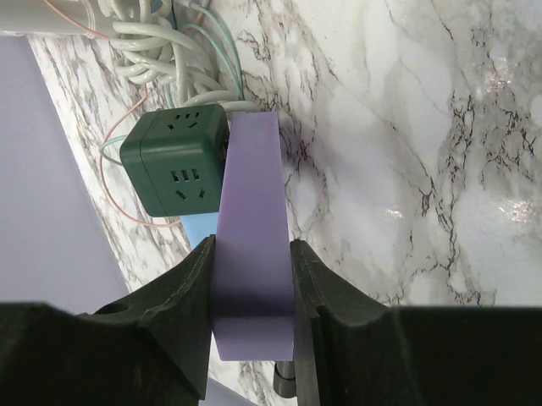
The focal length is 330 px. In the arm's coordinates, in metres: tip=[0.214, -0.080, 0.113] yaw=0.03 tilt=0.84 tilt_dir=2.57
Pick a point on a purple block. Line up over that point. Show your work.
Purple block: pixel (251, 246)
Where the gripper would land: (370, 186)
Offset right in the picture ≈ 0.007 m, after correcting for the viewing angle (in raw pixels, the point is left of the landing spot)
Offset up in the picture ≈ 0.010 m, after correcting for the viewing angle (in raw pixels, the point is below the landing spot)
Picture right, in the arm's axes = (cos(yaw), sin(yaw)) = (cos(0.03), sin(0.03)) = (1.000, 0.030)
Picture up, in the arm's axes = (-sin(yaw), cos(yaw)) = (-0.030, 1.000)
Move = offset right × picture right + offset up × picture up = 0.007 × (1.000, 0.030) + 0.010 × (-0.030, 1.000) = (0.007, 0.010) m
New position = tip + move = (0.214, -0.080) + (0.007, 0.010) = (0.221, -0.070) m
Distance to move = √(0.007² + 0.010²) = 0.012 m
Lined up before moving (within 0.02 m)? 0.012 < 0.02, so yes
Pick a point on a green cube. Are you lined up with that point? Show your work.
Green cube: pixel (175, 169)
Where the gripper would land: (370, 186)
Offset right in the picture ≈ -0.076 m
Offset up in the picture ≈ 0.018 m
Picture right, in the arm's axes = (cos(yaw), sin(yaw)) = (cos(0.03), sin(0.03)) = (1.000, 0.030)
Picture up, in the arm's axes = (-sin(yaw), cos(yaw)) = (-0.030, 1.000)
Move = offset right × picture right + offset up × picture up = -0.076 × (1.000, 0.030) + 0.018 × (-0.030, 1.000) = (-0.077, 0.016) m
New position = tip + move = (0.214, -0.080) + (-0.077, 0.016) = (0.137, -0.064) m
Distance to move = √((-0.077)² + 0.016²) = 0.079 m
Lined up (within 0.02 m)? 0.079 ≥ 0.02, so no
